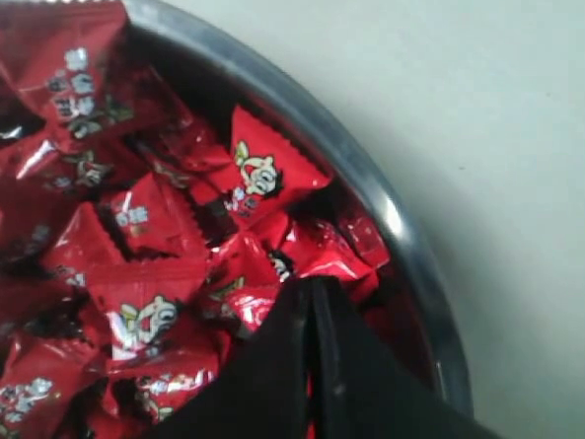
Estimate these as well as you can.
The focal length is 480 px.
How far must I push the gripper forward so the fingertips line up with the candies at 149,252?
21 mm.
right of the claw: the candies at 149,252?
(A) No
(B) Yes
A
